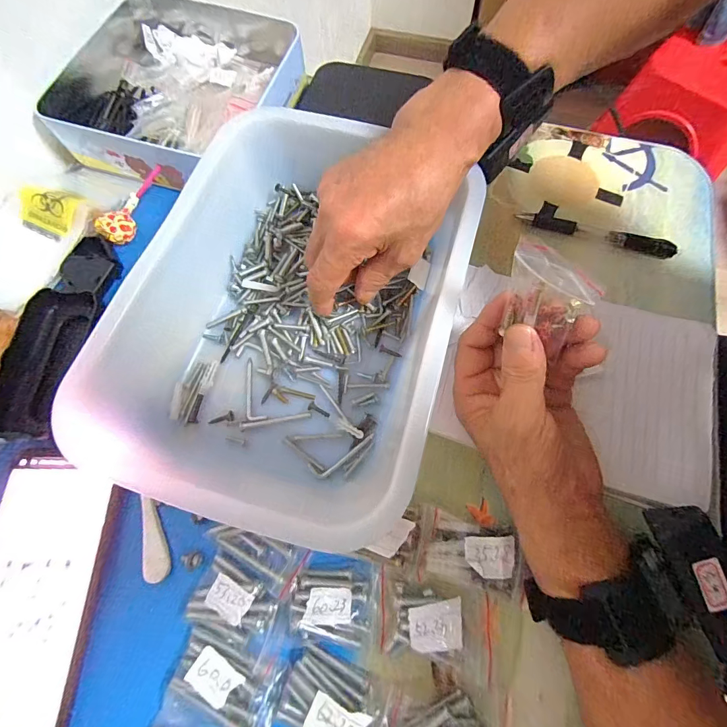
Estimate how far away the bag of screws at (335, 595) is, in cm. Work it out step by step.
Opposite edges: (335, 554), (335, 646)
True size ≈ 5.6 cm
Size in pixels = 646 - 554 = 92 px
Focal length ≈ 380 px
Distance = focal length * true size / size in pixels = 380 * 5.6 / 92 = 23.1 cm
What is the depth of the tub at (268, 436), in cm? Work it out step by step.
Opposite edges: (347, 120), (212, 521)
True size ≈ 31.2 cm
Size in pixels = sqrt((347 - 212)^2 + (521 - 120)^2) = 423 px
Distance = focal length * true size / size in pixels = 380 * 31.2 / 423 = 28.0 cm
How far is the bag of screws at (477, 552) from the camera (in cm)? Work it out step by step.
Opposite edges: (420, 539), (523, 568)
True size ≈ 6.7 cm
Size in pixels = sqrt((523 - 420)^2 + (568 - 539)^2) = 107 px
Distance = focal length * true size / size in pixels = 380 * 6.7 / 107 = 23.8 cm
